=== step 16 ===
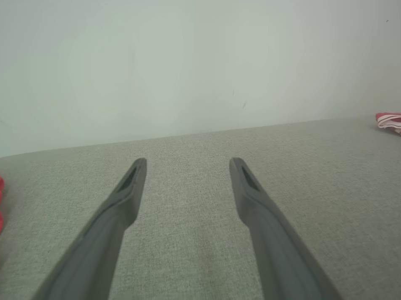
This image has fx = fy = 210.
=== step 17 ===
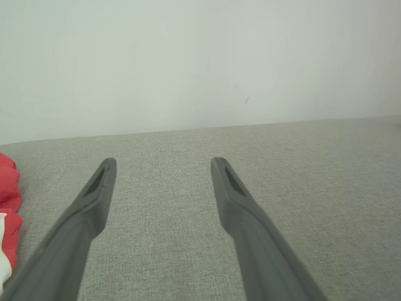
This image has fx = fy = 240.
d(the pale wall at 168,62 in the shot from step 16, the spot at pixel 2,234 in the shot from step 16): 413 mm
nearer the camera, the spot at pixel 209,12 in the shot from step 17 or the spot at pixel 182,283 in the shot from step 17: the spot at pixel 182,283 in the shot from step 17
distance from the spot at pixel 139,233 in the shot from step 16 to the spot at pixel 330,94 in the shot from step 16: 632 mm
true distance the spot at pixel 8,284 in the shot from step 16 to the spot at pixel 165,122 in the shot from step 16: 420 mm
